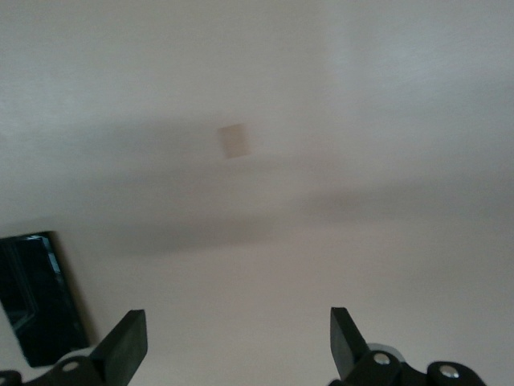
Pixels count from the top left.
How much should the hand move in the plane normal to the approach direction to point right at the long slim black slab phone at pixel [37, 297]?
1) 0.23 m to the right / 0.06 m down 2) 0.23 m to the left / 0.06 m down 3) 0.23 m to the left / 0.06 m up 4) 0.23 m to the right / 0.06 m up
2) 0.23 m to the left / 0.06 m down
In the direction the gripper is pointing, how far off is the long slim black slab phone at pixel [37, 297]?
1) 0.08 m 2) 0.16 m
2) 0.16 m
